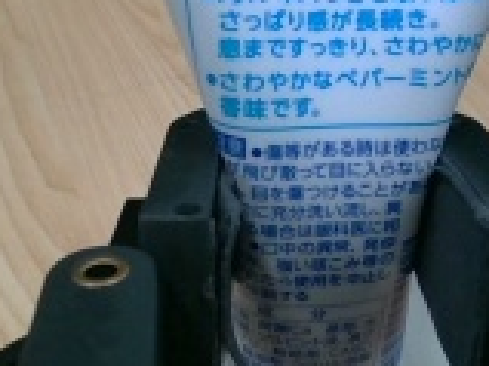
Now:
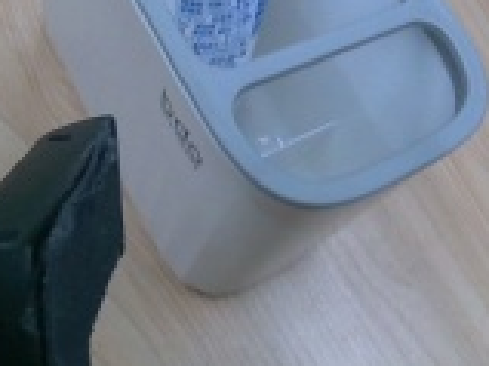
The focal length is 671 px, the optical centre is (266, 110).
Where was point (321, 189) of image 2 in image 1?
out of view
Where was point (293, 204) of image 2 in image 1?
out of view
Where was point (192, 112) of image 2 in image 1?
out of view
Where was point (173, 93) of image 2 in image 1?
out of view
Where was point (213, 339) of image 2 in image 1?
out of view
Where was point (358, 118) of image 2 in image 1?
out of view
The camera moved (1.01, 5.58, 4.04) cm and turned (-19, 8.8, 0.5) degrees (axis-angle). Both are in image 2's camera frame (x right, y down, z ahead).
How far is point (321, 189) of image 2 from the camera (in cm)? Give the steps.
Match in image 1: out of view, so can't triangulate
Depth by eye ≈ 14.7 cm
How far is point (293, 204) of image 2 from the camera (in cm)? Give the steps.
Match in image 1: out of view, so can't triangulate
Depth by eye ≈ 14.4 cm
